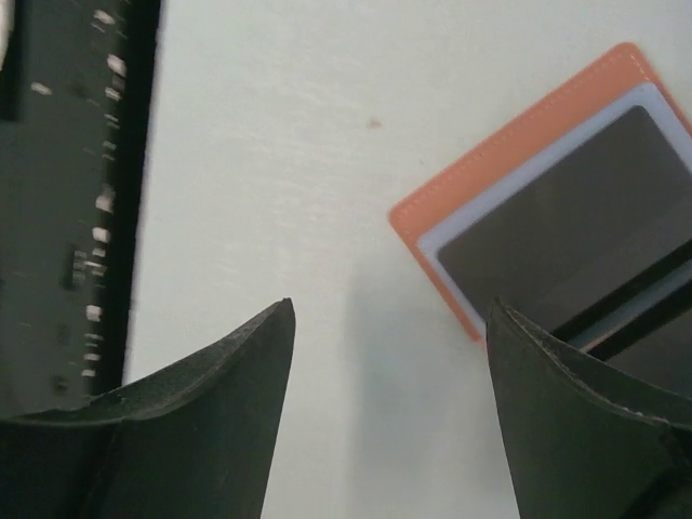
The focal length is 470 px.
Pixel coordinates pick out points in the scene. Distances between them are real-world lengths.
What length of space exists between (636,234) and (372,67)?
11.0 cm

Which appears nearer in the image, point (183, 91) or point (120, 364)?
point (183, 91)

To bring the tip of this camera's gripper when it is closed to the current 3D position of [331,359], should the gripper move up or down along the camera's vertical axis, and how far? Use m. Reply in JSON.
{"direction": "down", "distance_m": 0.023}

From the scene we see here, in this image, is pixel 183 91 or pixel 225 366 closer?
pixel 225 366

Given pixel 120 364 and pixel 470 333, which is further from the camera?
pixel 120 364

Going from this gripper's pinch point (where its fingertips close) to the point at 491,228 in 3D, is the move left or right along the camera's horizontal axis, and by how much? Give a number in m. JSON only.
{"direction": "right", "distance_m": 0.038}

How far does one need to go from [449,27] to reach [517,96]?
1.37 inches

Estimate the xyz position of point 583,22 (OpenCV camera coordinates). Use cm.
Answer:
(8.3, -8.3, 15.4)

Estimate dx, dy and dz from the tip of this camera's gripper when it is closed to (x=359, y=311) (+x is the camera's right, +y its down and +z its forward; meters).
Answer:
(-0.008, 0.004, 0.035)

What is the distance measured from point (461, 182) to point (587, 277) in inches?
2.20

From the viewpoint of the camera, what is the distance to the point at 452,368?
0.18 m

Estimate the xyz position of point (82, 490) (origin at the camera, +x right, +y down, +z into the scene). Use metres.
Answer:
(-0.030, 0.026, 0.056)

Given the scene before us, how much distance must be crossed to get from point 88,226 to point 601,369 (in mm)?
196

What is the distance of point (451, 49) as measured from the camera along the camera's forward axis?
16.4 centimetres

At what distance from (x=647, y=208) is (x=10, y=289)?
9.95 inches

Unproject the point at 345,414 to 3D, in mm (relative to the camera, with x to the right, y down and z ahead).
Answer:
(0, 63, 191)

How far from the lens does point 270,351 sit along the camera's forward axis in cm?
12.3

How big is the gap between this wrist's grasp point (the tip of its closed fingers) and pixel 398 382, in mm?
48

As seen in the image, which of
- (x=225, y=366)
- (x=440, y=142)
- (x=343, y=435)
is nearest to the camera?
(x=225, y=366)

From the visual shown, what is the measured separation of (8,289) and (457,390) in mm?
193

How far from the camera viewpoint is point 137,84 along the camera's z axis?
7.50 inches

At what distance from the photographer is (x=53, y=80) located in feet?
0.64

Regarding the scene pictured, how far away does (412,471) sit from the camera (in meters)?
0.19

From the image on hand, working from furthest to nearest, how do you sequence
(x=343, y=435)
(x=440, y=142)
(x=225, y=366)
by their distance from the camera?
(x=343, y=435) > (x=440, y=142) > (x=225, y=366)

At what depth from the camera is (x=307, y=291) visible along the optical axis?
0.19 metres

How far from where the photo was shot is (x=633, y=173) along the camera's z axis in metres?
0.15

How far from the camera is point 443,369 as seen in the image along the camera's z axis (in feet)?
0.59
